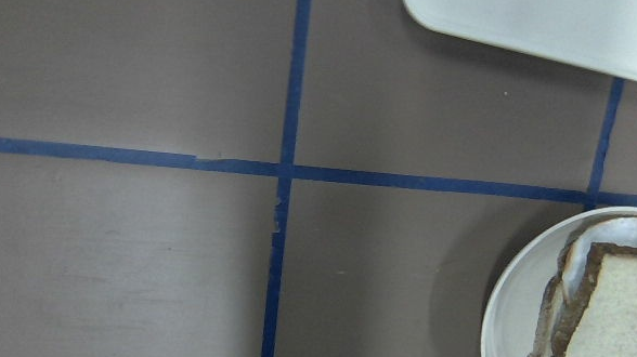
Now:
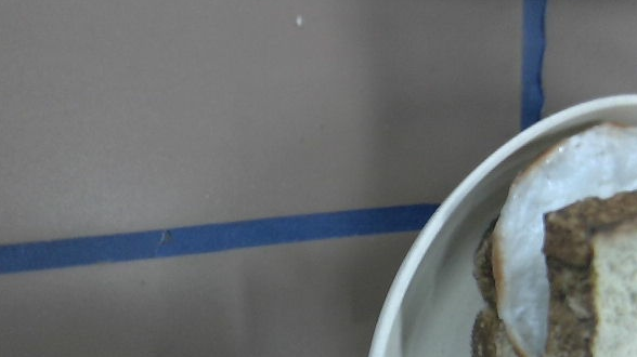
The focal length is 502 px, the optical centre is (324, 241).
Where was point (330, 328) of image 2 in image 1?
[482, 232]
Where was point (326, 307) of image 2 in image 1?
[483, 220]
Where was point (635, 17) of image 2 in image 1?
out of view
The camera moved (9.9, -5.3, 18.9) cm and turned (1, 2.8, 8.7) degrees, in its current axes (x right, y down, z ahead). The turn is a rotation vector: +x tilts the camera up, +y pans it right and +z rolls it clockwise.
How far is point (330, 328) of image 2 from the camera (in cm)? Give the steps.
Match in image 1: (482, 232)
Lens distortion: small
Without the rotation = (482, 232) rotated by (-1, -2.8, -8.7) degrees = (453, 219)
Shift in x = 453 - 330 = 123 px
Pixels from centre = 453 - 324 = 129 px
Depth = (focal length * move right - pixels from centre * move ahead) / shift = (502 * 9.9 - 129 * 18.9) / 123 = (4969.8 - 2438.1) / 123 = 2531.7 / 123 = 20.6 cm
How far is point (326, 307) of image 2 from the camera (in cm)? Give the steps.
Match in image 1: (483, 220)
Lens distortion: small
Without the rotation = (483, 220) rotated by (-1, -2.8, -8.7) degrees = (452, 207)
Shift in x = 452 - 326 = 126 px
Pixels from centre = 452 - 324 = 128 px
Depth = (focal length * move right - pixels from centre * move ahead) / shift = (502 * 9.9 - 128 * 18.9) / 126 = (4969.8 - 2419.2) / 126 = 2550.6 / 126 = 20.2 cm
